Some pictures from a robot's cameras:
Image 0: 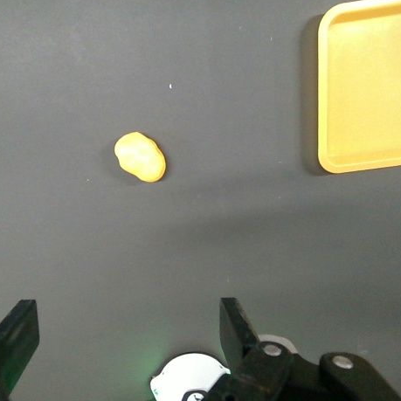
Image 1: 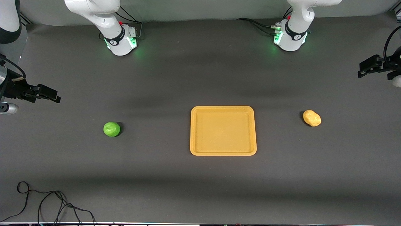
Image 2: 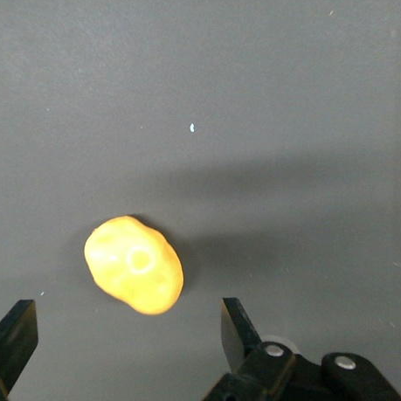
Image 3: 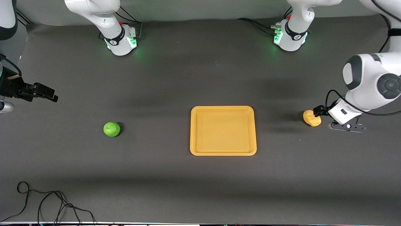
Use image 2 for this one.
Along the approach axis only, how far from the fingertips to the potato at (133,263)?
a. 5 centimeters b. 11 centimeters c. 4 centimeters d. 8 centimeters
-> b. 11 centimeters
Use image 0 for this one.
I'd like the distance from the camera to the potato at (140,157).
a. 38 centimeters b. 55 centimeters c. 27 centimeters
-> b. 55 centimeters
